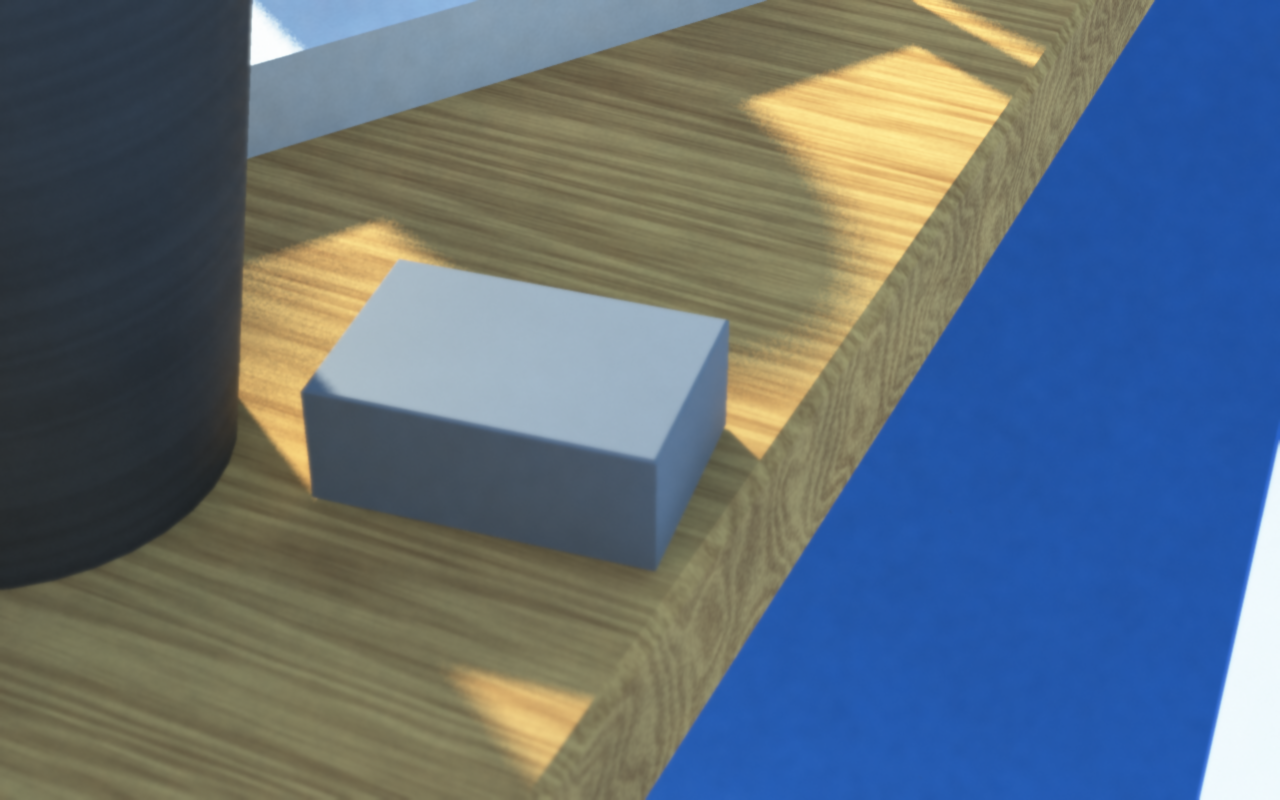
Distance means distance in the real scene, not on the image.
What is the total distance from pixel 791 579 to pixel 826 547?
0.110 ft

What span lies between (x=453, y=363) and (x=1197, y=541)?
30.42 inches

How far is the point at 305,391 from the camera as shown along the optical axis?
0.979ft

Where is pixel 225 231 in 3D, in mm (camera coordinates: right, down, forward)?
(-53, -22, 287)

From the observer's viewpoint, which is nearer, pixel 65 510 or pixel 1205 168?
pixel 65 510

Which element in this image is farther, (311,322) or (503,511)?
(311,322)

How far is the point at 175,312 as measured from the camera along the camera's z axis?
0.925 ft

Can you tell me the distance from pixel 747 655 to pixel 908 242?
2.776 feet

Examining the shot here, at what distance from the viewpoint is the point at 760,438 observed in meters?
0.321

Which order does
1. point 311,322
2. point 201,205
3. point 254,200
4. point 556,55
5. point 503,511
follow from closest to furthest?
point 201,205, point 503,511, point 311,322, point 254,200, point 556,55

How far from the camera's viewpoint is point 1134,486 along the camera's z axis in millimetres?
1018

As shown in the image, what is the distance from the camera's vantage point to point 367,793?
0.266 metres

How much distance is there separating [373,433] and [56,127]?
6.7cm

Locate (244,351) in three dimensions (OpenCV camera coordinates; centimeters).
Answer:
(-6.0, -0.7, 33.8)

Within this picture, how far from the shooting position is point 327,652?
286 millimetres

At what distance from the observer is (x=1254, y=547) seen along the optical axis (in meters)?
1.025

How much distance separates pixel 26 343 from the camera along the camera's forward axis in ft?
0.878

